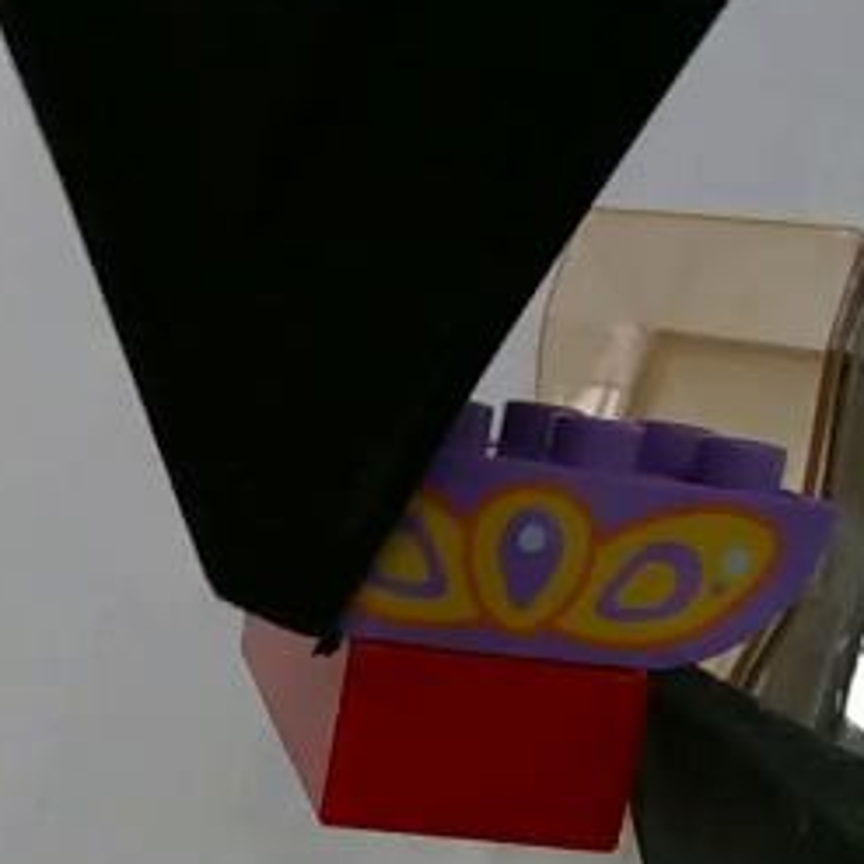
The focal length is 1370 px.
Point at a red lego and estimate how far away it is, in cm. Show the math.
Location: (438, 743)
Edges: (422, 834), (447, 650)
Span in the image = √((447 - 422)² + (834 - 650)²) = 186 px
Actual span ≈ 1.9 cm
Depth = focal length × actual span / span in the image = 1370 × 1.9 / 186 = 14.0 cm
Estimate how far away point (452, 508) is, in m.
0.123
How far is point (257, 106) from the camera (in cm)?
10.2
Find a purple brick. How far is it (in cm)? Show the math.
Location: (610, 543)
Edges: (577, 661), (610, 422)
Span in the image = √((610 - 577)² + (661 - 422)²) = 241 px
Actual span ≈ 2.4 cm
Depth = focal length × actual span / span in the image = 1370 × 2.4 / 241 = 13.6 cm
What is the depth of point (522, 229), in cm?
10.2
